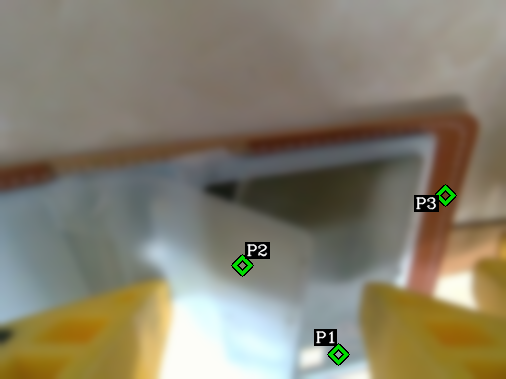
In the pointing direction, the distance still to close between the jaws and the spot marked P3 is 1.5 cm.
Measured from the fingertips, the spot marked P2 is 1.2 cm away.
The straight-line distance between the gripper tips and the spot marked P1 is 4.6 cm.
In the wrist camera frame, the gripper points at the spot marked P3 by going up.
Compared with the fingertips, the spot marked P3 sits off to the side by 5.0 cm right.
